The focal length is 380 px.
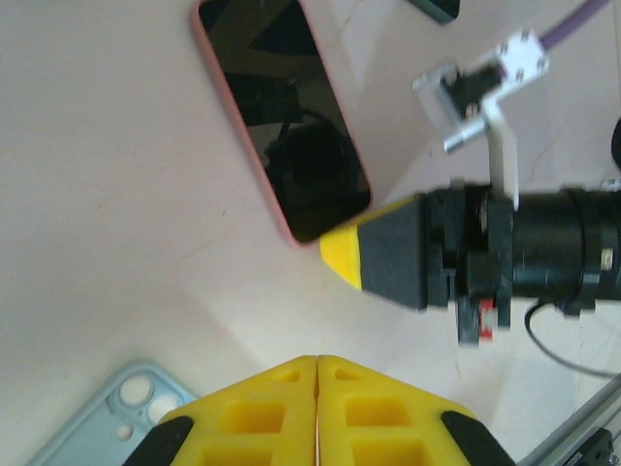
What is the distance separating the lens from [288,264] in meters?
0.234

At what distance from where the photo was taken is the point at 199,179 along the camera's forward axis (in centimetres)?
20.5

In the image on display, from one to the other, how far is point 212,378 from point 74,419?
6.4 centimetres

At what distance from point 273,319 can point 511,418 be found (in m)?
0.286

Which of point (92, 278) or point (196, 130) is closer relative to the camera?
point (92, 278)

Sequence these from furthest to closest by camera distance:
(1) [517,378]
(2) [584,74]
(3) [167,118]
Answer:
(2) [584,74], (1) [517,378], (3) [167,118]

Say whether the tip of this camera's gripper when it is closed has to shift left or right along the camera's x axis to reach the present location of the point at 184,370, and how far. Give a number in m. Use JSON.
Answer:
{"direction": "left", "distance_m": 0.067}

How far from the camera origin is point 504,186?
0.576 ft

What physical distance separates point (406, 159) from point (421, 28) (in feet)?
0.372

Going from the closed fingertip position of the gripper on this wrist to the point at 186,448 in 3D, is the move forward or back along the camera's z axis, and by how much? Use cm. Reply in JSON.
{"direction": "back", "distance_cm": 3.8}

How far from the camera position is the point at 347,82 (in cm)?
26.5

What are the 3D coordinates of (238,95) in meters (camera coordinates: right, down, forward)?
(-0.041, -0.076, 0.212)

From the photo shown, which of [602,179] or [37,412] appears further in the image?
[602,179]

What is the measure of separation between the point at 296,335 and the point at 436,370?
0.457ft

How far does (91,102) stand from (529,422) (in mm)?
458

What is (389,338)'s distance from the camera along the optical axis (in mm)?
279

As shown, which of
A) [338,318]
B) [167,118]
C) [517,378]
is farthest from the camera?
[517,378]

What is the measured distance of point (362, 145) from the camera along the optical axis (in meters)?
0.270

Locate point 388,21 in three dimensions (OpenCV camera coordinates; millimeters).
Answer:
(59, -161, 289)

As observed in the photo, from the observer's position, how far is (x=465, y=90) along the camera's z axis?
0.578 ft

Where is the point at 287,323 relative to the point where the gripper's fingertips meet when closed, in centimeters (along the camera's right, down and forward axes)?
(-1.6, 2.1, 13.9)

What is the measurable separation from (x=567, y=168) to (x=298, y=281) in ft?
1.279

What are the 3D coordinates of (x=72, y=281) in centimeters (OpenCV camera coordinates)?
(-10.8, 2.2, 17.1)

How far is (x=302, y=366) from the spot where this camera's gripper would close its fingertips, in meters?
0.012

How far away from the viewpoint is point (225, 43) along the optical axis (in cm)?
20.9

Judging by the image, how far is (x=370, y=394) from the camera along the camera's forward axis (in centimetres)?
7.0
